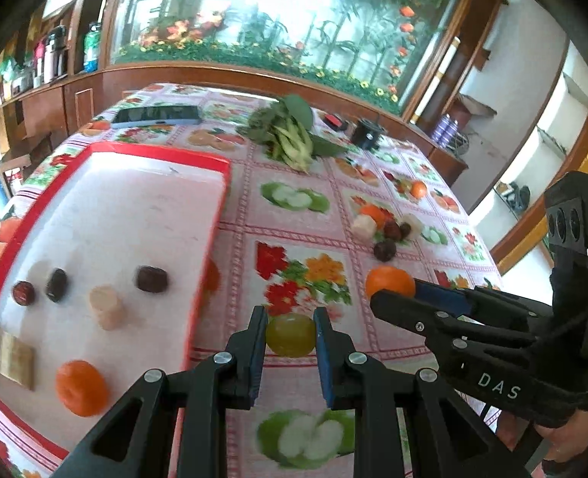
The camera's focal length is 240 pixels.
Measured from the camera, the point at column 148, row 307 is 14 centimetres away.
By my estimate, the point at column 153, row 169 is 24 centimetres from the camera.
The vector from the point at column 336, row 270 to the point at column 252, row 376 has a length of 17 centimetres.
